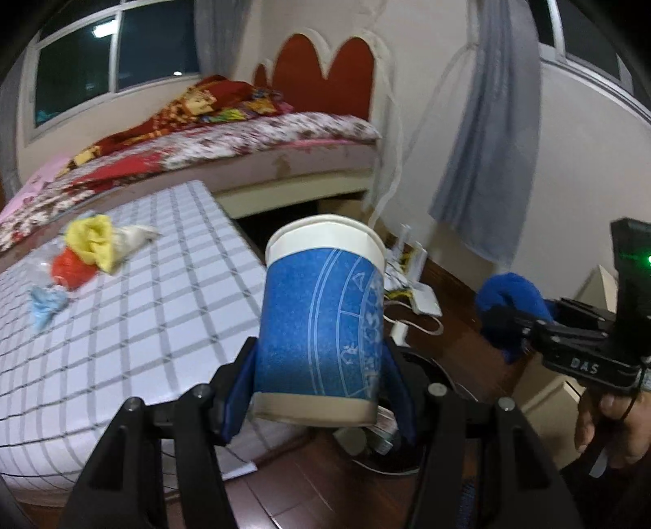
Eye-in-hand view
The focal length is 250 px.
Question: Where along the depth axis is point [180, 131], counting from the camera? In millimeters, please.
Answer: It's 1030 mm away.

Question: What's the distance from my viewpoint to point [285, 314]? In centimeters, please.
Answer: I'd estimate 10 cm.

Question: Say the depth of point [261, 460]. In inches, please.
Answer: Roughly 15 in.

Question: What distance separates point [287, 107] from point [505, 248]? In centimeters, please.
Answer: Just about 138 cm.

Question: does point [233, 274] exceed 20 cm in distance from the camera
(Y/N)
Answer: Y

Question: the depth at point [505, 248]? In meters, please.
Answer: The camera is 0.52 m from point [505, 248].

